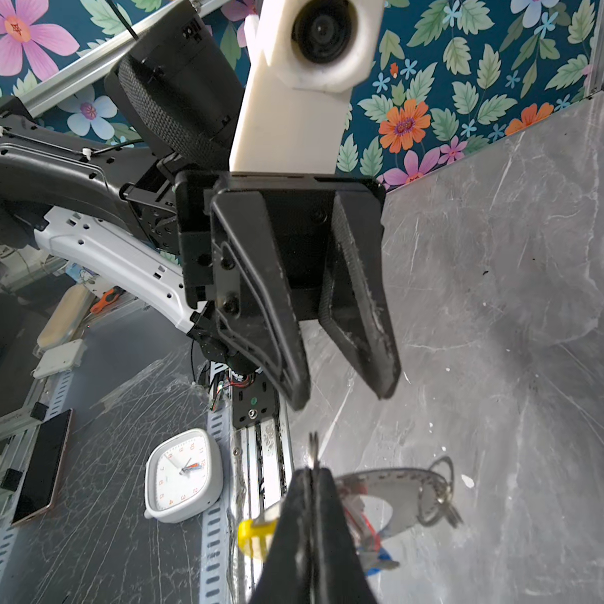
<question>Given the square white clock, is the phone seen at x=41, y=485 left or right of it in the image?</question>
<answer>Left.</answer>
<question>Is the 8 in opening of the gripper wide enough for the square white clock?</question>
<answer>Yes.</answer>
